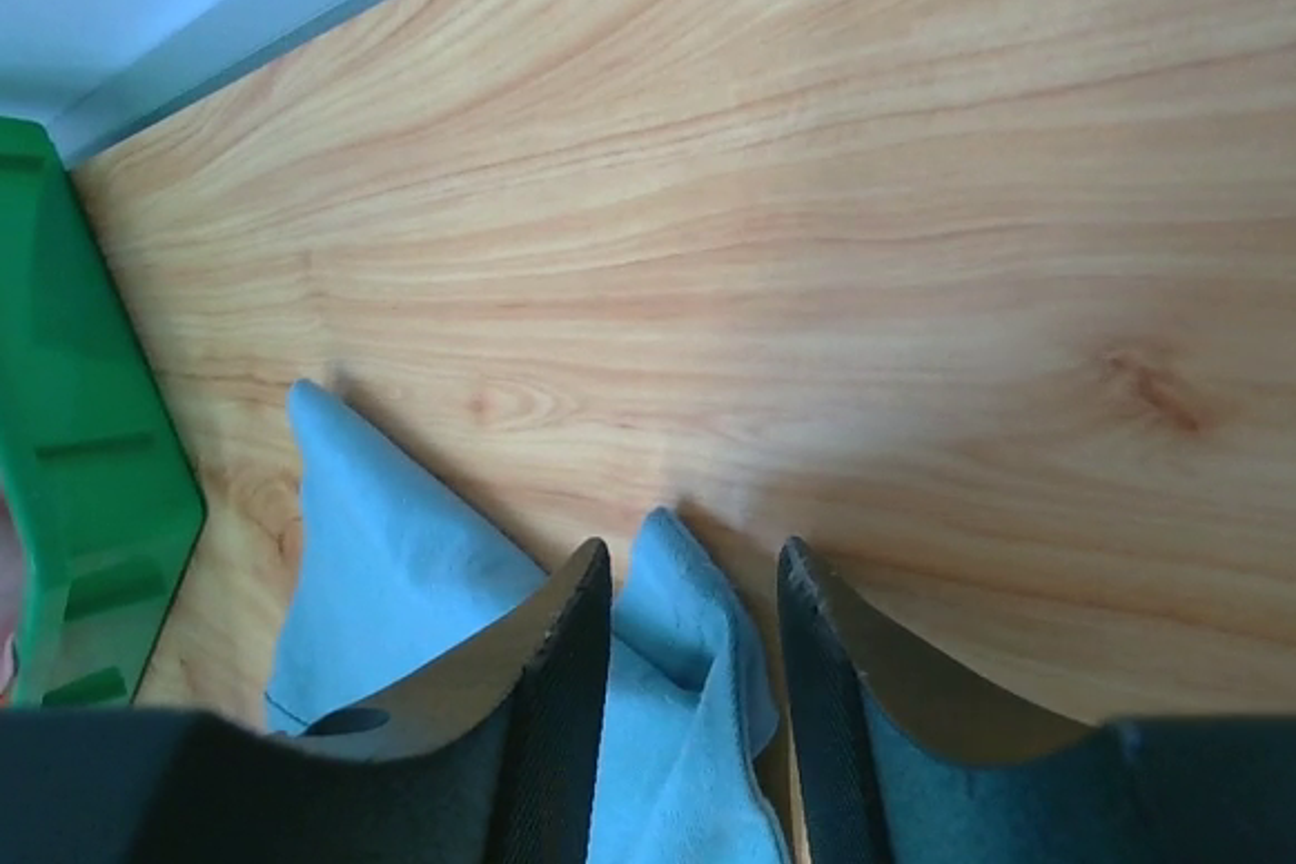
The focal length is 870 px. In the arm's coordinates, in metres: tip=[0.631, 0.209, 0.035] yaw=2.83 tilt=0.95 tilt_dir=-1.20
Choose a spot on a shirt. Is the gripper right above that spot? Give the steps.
Shirt: pixel (669, 646)
Going straight down, the gripper lands at: (743, 543)
Offset right in the picture ≈ -0.015 m
Offset up in the picture ≈ -0.023 m
Picture right, in the arm's axes = (cos(yaw), sin(yaw)) = (cos(2.83), sin(2.83)) = (-0.952, 0.307)
Picture up, in the arm's axes = (-sin(yaw), cos(yaw)) = (-0.307, -0.952)
Move = offset right × picture right + offset up × picture up = -0.015 × (-0.952, 0.307) + (-0.023) × (-0.307, -0.952) = (0.021, 0.017) m
Target = tip + move = (0.631, 0.209) + (0.021, 0.017) = (0.652, 0.226) m
Distance to move = √(0.021² + 0.017²) = 0.027 m
Lined up (within 0.02 m)? 0.027 ≥ 0.02, so no
